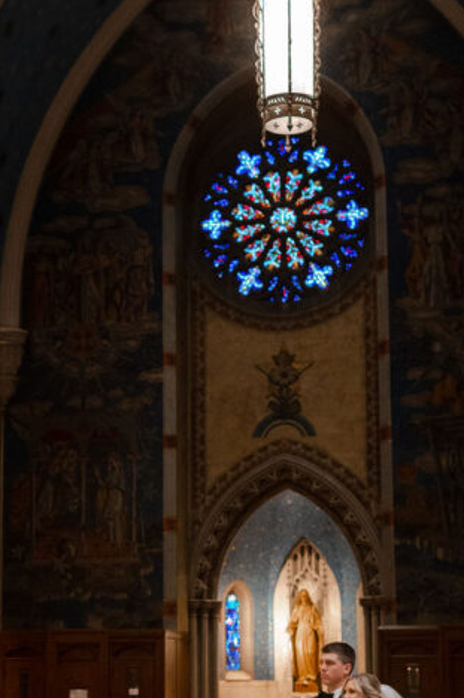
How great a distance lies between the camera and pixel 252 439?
2020cm

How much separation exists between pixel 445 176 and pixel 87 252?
5.25 metres

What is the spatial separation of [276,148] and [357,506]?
5794 mm

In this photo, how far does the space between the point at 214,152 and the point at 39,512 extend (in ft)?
20.4

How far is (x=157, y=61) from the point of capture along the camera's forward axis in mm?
21149

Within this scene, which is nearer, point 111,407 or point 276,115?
point 276,115

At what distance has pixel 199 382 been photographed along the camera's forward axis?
811 inches

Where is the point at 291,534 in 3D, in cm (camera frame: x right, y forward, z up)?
(110, 2563, -342)

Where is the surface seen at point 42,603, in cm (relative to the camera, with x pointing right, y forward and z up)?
(-272, 1976, -365)

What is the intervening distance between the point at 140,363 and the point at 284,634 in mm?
7457

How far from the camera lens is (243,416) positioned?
66.7 ft

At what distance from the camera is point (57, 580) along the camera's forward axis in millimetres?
19788

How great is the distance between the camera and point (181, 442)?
20268mm

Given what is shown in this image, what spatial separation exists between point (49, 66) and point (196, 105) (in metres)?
2.20

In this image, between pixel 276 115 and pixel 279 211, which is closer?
pixel 276 115

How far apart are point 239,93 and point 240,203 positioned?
5.29ft

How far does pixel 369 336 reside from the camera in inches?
790

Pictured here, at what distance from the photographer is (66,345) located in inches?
809

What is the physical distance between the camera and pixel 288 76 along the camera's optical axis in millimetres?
7552

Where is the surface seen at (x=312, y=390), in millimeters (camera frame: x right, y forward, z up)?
(1151, 20146, -595)

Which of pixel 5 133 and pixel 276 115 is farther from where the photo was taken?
pixel 5 133
